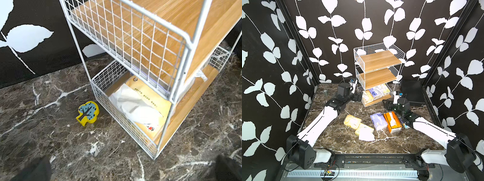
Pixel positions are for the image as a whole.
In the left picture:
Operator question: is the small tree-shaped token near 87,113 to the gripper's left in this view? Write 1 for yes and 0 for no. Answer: 1
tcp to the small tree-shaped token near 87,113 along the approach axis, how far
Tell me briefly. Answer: About 24.8 centimetres along the axis.
